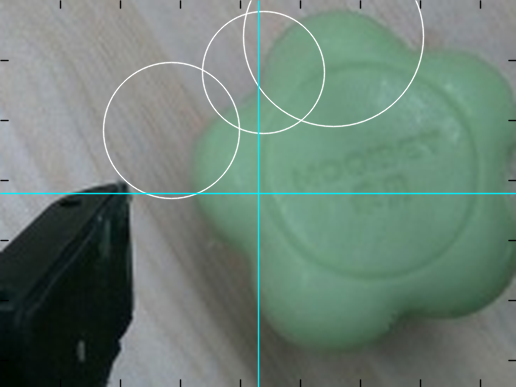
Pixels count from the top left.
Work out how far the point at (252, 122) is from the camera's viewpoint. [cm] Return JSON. {"value_cm": 11.4}
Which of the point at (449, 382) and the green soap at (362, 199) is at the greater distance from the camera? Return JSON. {"value": "point at (449, 382)"}
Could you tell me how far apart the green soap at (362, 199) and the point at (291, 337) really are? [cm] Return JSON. {"value_cm": 2.8}
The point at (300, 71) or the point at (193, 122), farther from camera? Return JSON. {"value": "point at (193, 122)"}
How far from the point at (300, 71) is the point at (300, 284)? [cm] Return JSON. {"value_cm": 3.9}
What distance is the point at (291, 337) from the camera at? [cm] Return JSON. {"value_cm": 11.3}
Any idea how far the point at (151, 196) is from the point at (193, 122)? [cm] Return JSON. {"value_cm": 2.0}
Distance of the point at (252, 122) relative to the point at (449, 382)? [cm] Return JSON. {"value_cm": 7.7}
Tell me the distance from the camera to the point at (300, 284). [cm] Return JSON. {"value_cm": 10.9}
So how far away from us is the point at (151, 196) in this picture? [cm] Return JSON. {"value_cm": 14.5}
